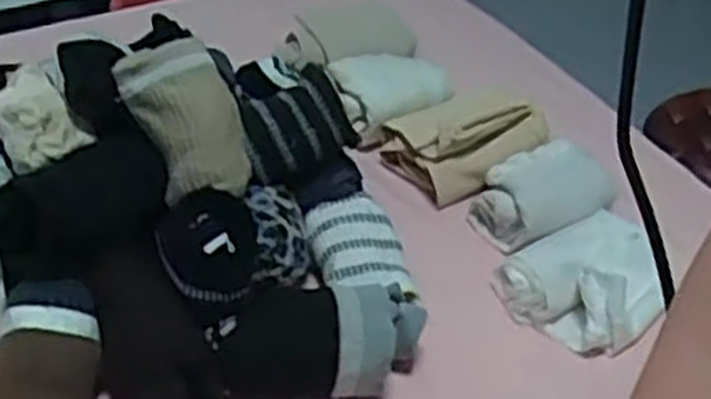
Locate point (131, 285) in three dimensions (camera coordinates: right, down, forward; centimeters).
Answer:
(-12.6, 4.8, 55.0)

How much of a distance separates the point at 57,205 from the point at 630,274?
0.36 metres

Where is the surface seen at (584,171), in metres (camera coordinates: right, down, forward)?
(0.160, -0.019, 0.685)

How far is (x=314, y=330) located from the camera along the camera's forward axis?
570mm

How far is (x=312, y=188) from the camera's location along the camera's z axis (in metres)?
0.65

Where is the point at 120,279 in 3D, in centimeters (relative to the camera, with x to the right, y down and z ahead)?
(-13.2, 4.5, 54.9)

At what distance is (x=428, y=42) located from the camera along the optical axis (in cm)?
94.1

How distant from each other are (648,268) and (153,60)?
13.16 inches

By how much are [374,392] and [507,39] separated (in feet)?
1.67

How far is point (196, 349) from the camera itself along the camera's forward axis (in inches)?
21.82

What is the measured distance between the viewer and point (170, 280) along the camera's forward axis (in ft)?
1.82

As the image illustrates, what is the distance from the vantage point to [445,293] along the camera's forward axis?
0.67 metres

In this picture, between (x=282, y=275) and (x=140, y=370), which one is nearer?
(x=140, y=370)

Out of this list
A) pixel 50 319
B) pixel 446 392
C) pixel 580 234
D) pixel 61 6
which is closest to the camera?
pixel 50 319

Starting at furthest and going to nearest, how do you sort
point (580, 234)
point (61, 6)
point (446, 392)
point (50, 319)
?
point (61, 6), point (580, 234), point (446, 392), point (50, 319)

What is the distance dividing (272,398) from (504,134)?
0.27 metres

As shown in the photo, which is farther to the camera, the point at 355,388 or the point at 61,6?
the point at 61,6

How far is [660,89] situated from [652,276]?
6.425 feet

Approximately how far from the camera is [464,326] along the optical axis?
2.132 feet

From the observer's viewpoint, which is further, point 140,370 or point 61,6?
point 61,6

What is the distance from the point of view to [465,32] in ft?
3.15

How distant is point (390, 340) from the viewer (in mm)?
547

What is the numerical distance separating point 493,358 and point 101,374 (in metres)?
0.24
